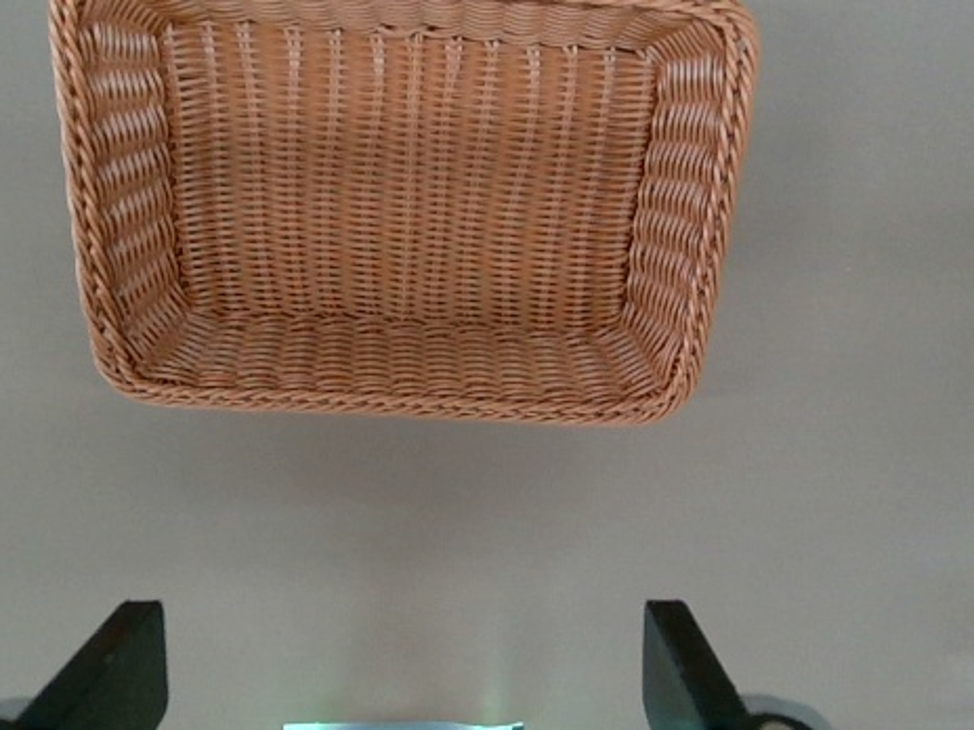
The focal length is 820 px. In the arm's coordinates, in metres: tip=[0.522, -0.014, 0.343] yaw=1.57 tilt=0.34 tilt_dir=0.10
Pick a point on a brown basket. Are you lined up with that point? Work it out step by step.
Brown basket: at (378, 185)
Where the gripper would land: (417, 179)
Gap right in the image ≈ -0.022 m
Gap up in the image ≈ -0.003 m
Image right, in the arm's axes = (cos(yaw), sin(yaw)) = (cos(1.57), sin(1.57)) = (0.001, 1.000)
Image up, in the arm's axes = (-sin(yaw), cos(yaw)) = (-1.000, 0.001)
Move = gap right × image right + gap up × image up = -0.022 × (0.001, 1.000) + (-0.003) × (-1.000, 0.001) = (0.003, -0.022) m
New position = tip + move = (0.522, -0.014) + (0.003, -0.022) = (0.525, -0.036) m
Distance to move = √(0.003² + (-0.022)²) = 0.022 m
Lined up (within 0.02 m)? 0.022 ≥ 0.02, so no
